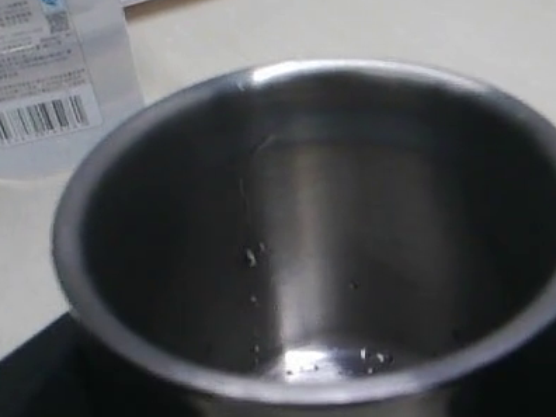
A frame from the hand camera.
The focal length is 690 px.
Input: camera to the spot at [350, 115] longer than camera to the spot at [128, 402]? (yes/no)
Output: yes
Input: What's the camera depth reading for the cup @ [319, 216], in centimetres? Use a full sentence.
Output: The distance from the camera to the cup @ [319, 216] is 14.3 cm.
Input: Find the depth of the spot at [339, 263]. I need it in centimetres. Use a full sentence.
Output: In camera coordinates, the spot at [339, 263] has a depth of 14.8 cm.
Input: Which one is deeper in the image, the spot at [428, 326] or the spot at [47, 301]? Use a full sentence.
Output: In this photo, of the spot at [47, 301] and the spot at [428, 326], the more distant one is the spot at [47, 301].
